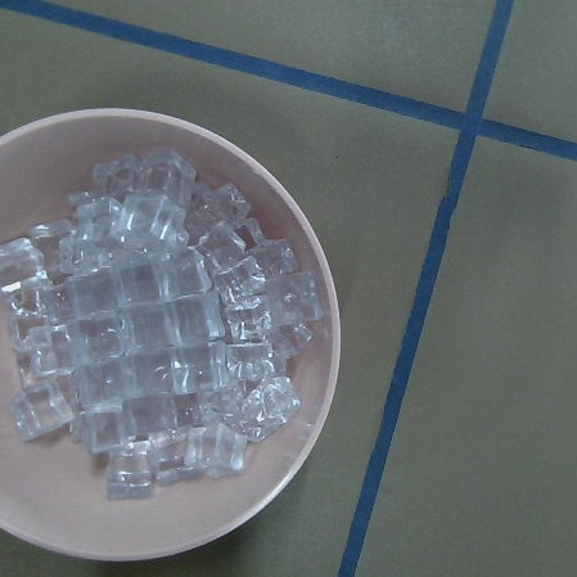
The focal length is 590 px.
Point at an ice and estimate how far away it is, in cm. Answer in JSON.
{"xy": [39, 408], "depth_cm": 31.6}
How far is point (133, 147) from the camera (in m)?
0.29
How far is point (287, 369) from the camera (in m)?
0.31
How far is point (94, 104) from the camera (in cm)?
35.3
